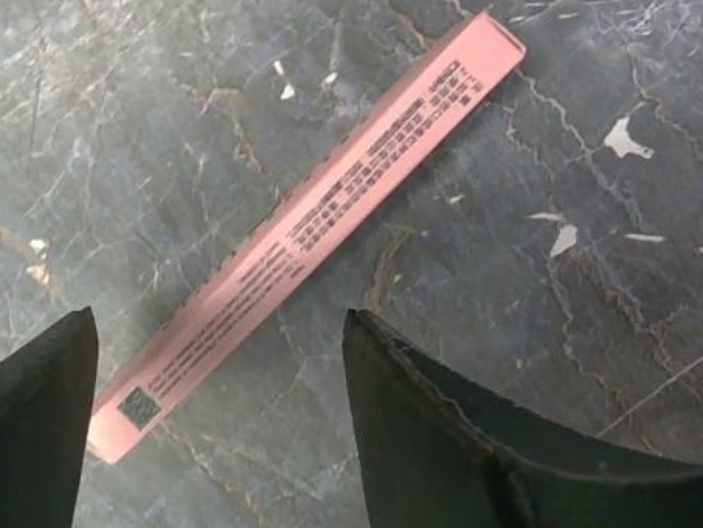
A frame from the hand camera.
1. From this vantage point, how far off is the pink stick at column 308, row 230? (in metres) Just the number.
0.143
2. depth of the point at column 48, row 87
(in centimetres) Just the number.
15.3
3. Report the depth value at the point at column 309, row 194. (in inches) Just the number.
5.5
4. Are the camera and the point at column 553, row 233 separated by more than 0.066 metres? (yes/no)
yes
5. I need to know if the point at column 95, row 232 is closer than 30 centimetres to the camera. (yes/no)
yes
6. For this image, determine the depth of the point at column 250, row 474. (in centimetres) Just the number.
17.8
